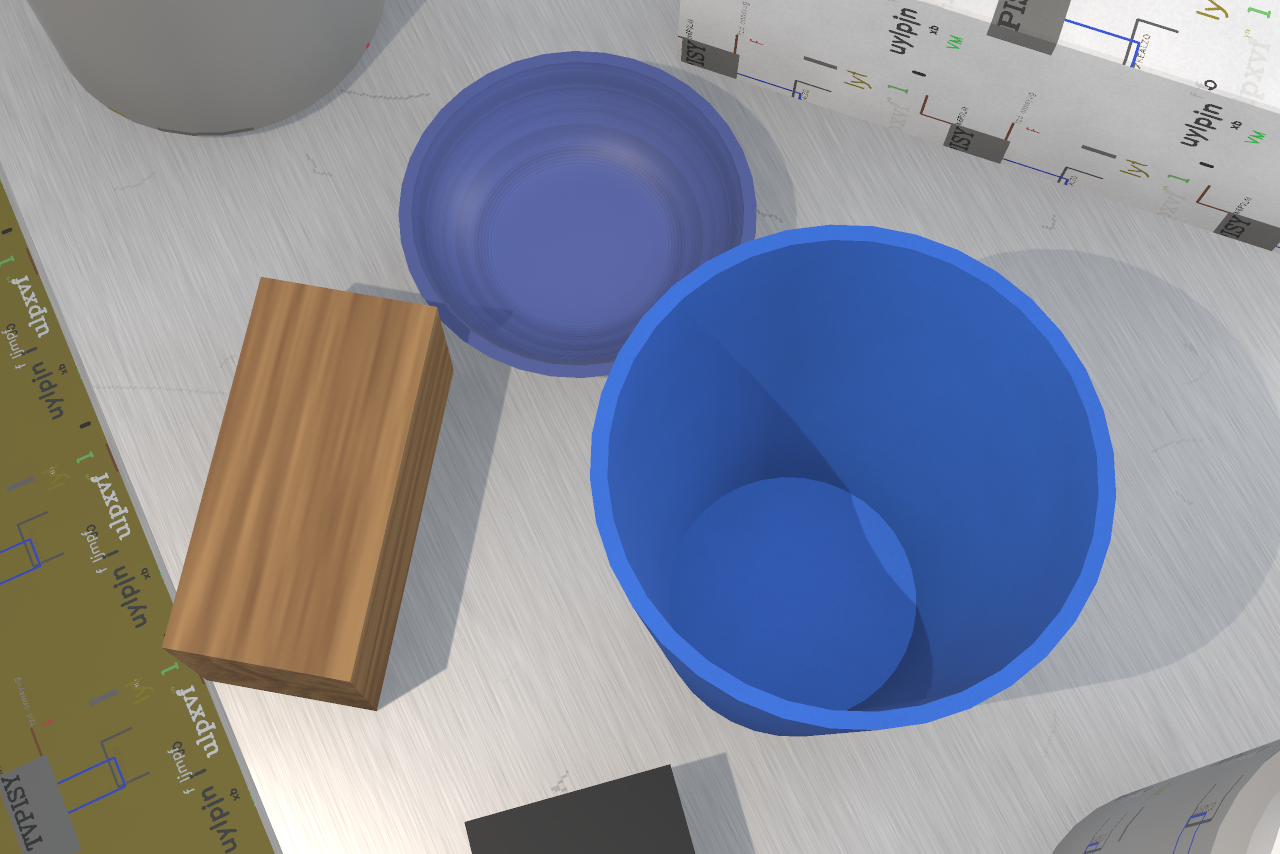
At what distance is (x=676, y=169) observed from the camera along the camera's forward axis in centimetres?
42.1

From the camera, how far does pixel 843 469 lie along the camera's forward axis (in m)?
0.392

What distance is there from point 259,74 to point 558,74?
7.1 centimetres

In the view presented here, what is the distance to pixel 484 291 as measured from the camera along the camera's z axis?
41.3 cm

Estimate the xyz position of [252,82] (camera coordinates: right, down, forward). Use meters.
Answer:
(-0.092, -0.082, 0.406)

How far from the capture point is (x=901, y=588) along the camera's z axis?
1.294 ft

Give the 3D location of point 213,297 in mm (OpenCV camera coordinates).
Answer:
(-105, -32, 419)

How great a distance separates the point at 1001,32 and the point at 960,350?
9.3 centimetres

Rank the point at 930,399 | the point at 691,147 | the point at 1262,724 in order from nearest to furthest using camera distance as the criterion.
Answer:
the point at 930,399, the point at 1262,724, the point at 691,147

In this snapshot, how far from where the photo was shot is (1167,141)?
39.6cm

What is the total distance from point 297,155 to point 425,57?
0.138 feet

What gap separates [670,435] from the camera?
344 millimetres

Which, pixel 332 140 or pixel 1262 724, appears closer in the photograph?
pixel 1262 724

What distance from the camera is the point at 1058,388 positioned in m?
0.304

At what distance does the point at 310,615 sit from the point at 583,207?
12.8 cm

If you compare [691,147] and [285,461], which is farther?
[691,147]

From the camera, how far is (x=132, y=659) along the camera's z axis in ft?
4.012
